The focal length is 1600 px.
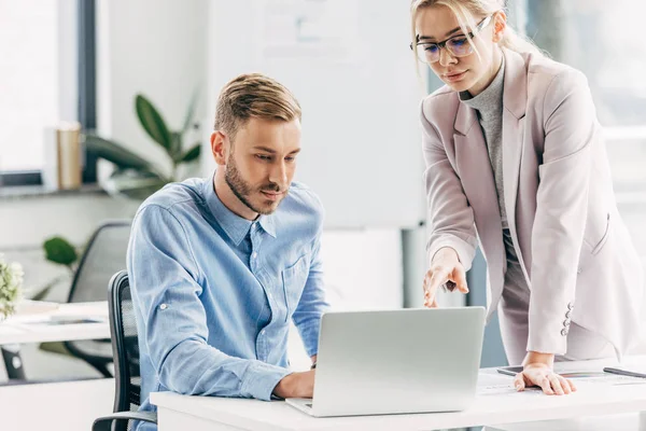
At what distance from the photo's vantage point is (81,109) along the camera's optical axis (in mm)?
7679

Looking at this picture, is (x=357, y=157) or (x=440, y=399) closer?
(x=440, y=399)

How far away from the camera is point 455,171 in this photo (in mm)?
3355

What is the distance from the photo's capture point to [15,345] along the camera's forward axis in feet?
17.3

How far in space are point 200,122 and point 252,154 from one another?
480 centimetres

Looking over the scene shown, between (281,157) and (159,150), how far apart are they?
16.1ft

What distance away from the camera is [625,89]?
582 centimetres

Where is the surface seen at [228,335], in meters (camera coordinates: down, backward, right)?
(0.22, -2.99, -0.18)

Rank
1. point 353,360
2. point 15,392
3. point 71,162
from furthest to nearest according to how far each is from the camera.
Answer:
point 71,162 > point 15,392 > point 353,360

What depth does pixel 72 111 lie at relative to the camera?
7.70 metres

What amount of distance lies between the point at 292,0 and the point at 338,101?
1.35ft

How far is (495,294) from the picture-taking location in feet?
10.9

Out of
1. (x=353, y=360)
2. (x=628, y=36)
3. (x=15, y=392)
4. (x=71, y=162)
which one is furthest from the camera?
(x=71, y=162)

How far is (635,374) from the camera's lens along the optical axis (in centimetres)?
301

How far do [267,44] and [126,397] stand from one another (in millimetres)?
2792

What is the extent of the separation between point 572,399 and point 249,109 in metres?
0.79

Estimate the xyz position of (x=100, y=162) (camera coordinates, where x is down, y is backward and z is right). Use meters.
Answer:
(-0.26, -7.76, -1.08)

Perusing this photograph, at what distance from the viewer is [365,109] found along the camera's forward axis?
19.8 ft

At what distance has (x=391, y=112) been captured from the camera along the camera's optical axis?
6095 millimetres

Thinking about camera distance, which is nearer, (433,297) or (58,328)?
(433,297)

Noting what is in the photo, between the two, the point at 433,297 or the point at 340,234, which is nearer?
the point at 433,297

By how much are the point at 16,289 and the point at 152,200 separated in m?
1.77

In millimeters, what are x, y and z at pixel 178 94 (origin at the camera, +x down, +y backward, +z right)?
(-587, -7769, -702)
